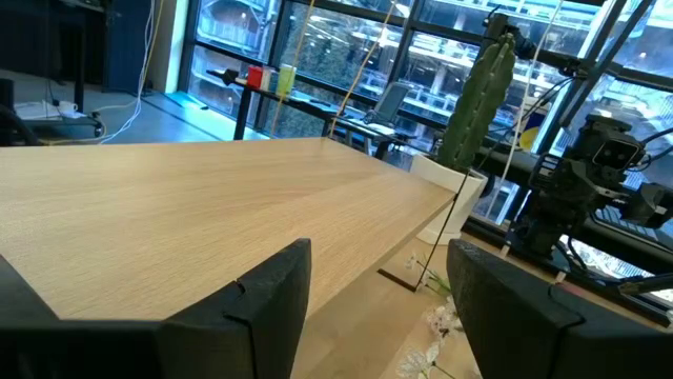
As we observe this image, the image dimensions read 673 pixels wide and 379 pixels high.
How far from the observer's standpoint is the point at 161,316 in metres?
0.127

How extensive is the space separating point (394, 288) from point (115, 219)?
36.1cm

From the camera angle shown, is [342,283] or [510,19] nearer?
[342,283]

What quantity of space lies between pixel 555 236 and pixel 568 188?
19.4 centimetres

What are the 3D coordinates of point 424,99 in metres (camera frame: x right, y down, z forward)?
(0.780, -0.861, 3.130)

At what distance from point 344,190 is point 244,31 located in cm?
371.1

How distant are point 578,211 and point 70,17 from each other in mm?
3028

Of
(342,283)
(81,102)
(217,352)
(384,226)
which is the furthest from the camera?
(81,102)

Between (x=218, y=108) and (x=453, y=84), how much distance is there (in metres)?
2.406

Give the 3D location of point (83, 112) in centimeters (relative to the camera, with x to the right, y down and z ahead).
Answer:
(-203.2, -64.2, 267.5)

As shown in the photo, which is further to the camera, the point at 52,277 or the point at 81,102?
the point at 81,102

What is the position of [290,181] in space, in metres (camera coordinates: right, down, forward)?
(-0.040, -0.010, 0.283)

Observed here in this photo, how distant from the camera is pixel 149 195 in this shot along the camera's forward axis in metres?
0.196

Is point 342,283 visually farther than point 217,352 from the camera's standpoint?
Yes

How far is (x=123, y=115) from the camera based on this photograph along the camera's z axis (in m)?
2.985

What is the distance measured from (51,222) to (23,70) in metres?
3.581

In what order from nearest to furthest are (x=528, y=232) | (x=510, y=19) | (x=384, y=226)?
(x=384, y=226) → (x=528, y=232) → (x=510, y=19)

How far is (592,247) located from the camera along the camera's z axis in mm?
889

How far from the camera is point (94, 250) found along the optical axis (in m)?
0.145

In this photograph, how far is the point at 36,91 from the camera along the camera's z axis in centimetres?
262.3

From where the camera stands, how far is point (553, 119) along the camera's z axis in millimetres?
1268

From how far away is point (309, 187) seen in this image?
0.928 feet

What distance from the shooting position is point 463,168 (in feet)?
1.991
